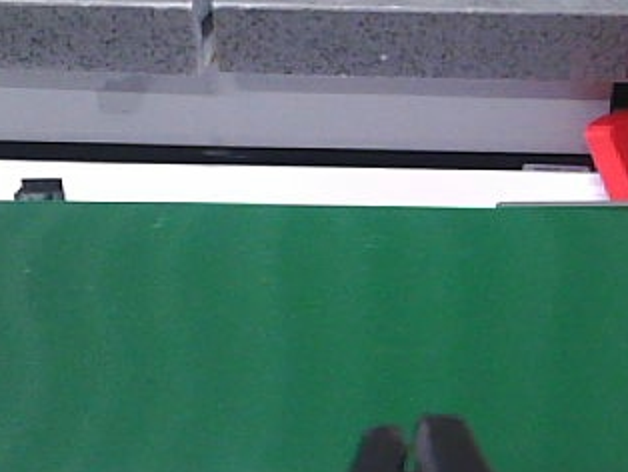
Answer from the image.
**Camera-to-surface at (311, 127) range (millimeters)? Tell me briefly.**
563 mm.

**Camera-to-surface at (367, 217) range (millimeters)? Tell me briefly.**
373 mm.

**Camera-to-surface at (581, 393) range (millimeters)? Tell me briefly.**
281 mm.

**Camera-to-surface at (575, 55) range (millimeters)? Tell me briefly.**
506 mm.

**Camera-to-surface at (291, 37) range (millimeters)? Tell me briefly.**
522 mm.

